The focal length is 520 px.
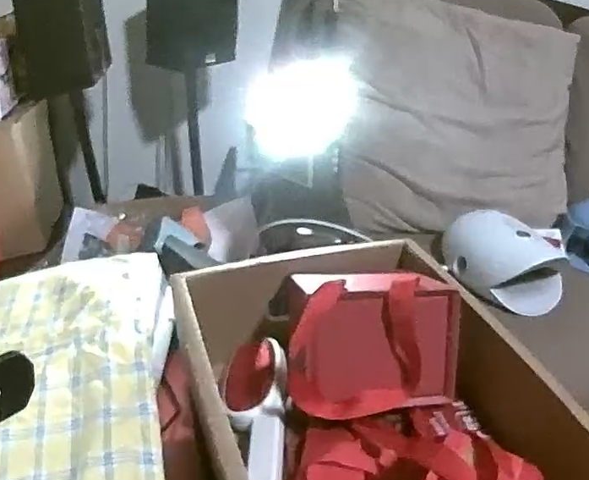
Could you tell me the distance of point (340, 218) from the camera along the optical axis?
686 mm

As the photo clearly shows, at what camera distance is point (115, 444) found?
12.61 inches

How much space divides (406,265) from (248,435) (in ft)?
0.748

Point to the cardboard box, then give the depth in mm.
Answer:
(579, 429), 297 mm

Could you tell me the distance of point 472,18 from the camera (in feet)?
3.249

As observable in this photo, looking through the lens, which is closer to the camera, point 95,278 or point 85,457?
point 85,457

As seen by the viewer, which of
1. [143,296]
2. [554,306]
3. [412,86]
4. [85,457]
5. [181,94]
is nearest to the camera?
[85,457]

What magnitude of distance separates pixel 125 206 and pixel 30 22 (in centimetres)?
41.4

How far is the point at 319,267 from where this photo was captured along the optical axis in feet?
1.648

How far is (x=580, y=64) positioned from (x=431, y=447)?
1.113m

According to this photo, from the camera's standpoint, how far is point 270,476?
34.2 cm

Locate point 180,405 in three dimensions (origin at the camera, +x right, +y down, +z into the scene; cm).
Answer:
(-11.5, 15.7, 48.4)

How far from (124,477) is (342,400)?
17.6 cm

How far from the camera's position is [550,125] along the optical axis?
101.7 centimetres

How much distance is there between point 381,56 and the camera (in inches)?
37.95

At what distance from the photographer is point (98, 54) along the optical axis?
3.040ft

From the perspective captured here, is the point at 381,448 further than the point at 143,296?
No

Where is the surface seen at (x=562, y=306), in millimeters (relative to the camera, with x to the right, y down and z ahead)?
(453, 97, 797)
